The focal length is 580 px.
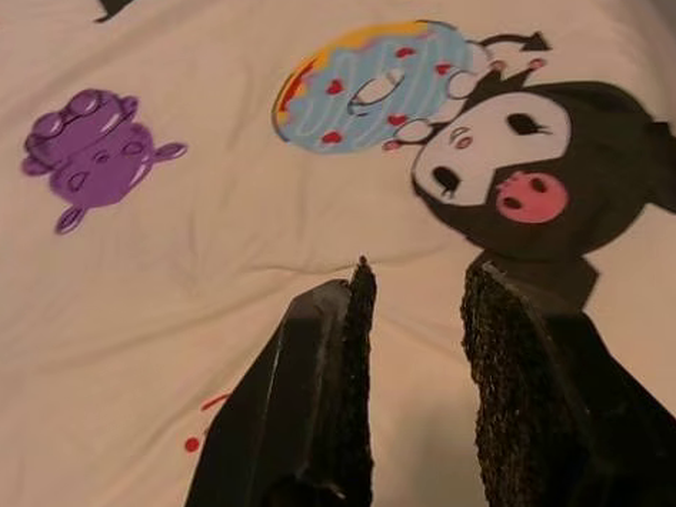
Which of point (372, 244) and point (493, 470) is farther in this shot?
point (372, 244)

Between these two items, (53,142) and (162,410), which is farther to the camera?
(53,142)

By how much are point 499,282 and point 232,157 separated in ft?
0.989

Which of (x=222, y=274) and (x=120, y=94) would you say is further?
(x=120, y=94)

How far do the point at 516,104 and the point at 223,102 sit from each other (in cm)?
19.7

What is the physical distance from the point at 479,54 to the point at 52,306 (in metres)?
0.308

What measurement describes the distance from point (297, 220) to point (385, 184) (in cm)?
5.6

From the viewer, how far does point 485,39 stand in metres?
0.383

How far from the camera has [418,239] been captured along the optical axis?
12.47 inches

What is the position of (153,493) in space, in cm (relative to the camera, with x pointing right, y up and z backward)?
(-8.5, -11.1, -26.8)

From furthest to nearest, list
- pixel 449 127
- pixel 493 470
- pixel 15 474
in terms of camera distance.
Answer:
1. pixel 449 127
2. pixel 15 474
3. pixel 493 470

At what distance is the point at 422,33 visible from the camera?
40.0 cm

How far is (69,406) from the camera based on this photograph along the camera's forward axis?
11.68 inches

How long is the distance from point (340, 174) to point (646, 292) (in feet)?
0.595

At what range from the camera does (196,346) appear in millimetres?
306

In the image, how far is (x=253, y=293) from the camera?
0.318 metres

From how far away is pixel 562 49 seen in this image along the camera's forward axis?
14.25 inches

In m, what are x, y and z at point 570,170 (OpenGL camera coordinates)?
(0.132, 0.047, -0.319)

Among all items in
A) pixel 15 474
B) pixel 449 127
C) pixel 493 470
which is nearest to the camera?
pixel 493 470

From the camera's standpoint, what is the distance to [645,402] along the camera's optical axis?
0.067 metres

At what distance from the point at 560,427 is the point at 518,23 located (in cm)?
37.5

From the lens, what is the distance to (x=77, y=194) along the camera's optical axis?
369 millimetres

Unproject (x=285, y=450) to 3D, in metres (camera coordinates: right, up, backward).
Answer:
(-0.006, -0.021, -0.063)
